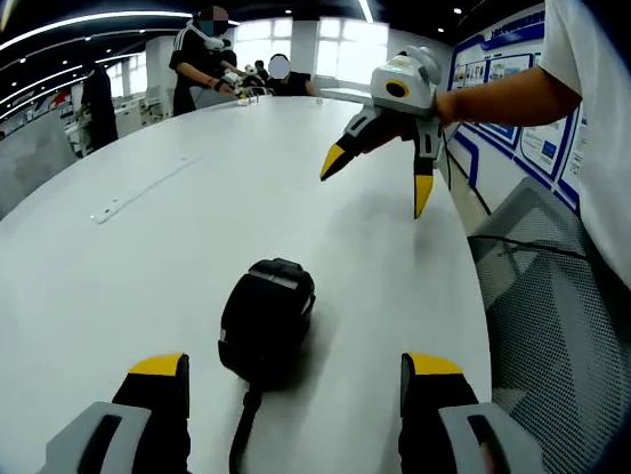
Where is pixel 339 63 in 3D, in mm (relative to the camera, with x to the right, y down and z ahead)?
(596, -4014, 4527)

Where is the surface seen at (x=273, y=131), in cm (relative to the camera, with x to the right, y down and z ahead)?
(-13.3, -34.0, 72.1)

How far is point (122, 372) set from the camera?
138mm

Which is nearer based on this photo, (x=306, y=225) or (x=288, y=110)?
(x=306, y=225)

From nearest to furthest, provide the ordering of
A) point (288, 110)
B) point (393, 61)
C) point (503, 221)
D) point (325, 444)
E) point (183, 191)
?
point (325, 444)
point (393, 61)
point (503, 221)
point (183, 191)
point (288, 110)

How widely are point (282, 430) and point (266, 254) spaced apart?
193 mm

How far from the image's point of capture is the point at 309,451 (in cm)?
12.2

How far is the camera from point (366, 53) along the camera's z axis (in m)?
4.27

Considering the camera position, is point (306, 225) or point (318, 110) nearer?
point (306, 225)

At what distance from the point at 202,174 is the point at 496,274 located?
55.4cm

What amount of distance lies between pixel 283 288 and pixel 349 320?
0.356ft

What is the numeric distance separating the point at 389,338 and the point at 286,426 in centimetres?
12.2

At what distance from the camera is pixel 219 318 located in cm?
20.6

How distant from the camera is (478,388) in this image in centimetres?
16.1

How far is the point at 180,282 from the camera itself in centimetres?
23.1

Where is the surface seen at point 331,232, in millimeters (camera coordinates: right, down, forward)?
(21, -6, 326)

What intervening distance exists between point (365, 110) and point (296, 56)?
589.6 centimetres

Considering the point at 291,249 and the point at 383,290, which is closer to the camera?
the point at 383,290

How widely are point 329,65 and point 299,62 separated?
0.69 m

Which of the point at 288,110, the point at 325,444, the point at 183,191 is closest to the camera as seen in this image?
the point at 325,444

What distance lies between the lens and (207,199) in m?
0.36

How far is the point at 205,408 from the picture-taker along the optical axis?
0.450 ft

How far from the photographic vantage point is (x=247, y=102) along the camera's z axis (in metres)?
1.30
